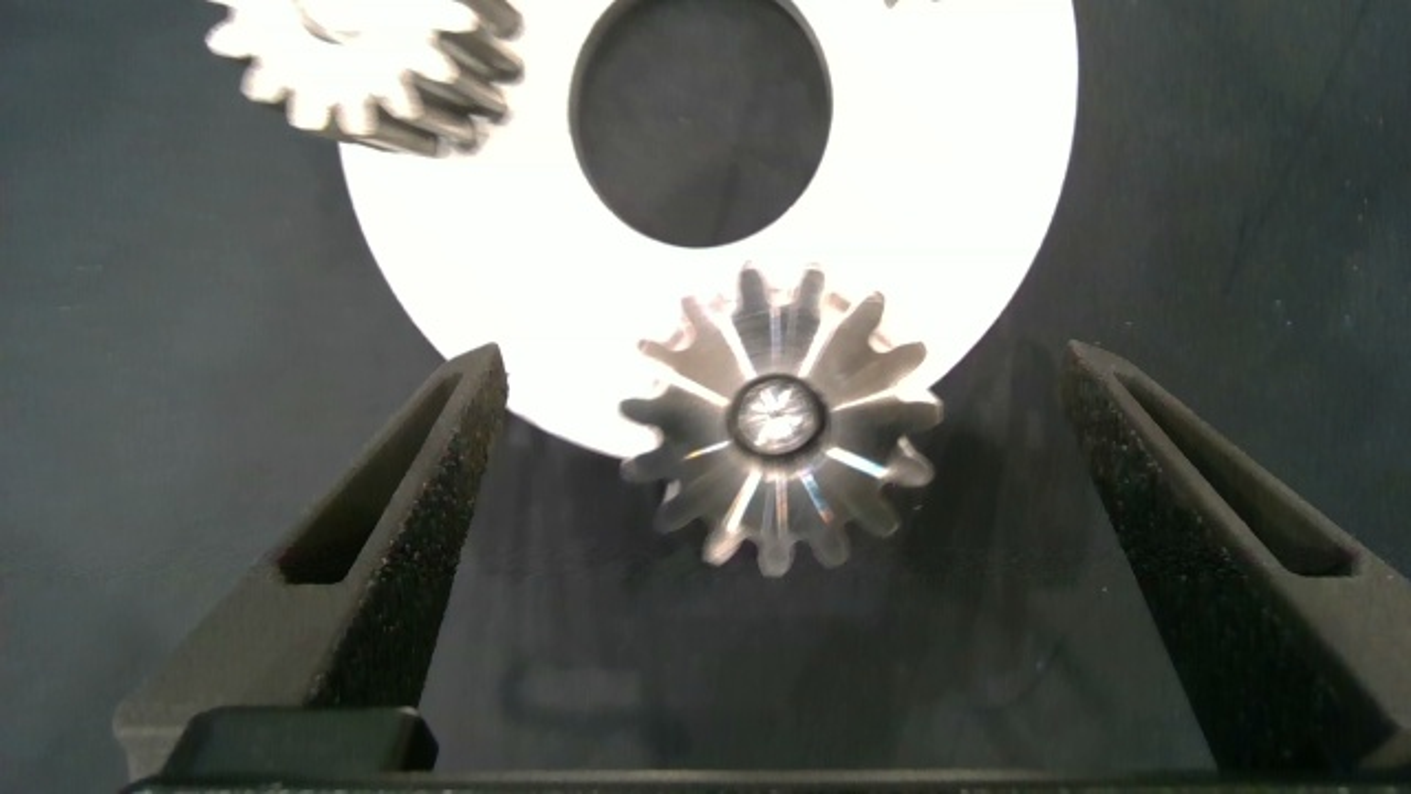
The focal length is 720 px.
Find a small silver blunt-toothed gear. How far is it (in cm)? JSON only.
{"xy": [781, 415], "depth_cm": 10.6}
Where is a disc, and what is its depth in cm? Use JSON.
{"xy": [516, 265], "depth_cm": 14.0}
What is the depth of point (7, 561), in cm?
16.9
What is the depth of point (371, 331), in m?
0.153
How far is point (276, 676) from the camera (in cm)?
6.6
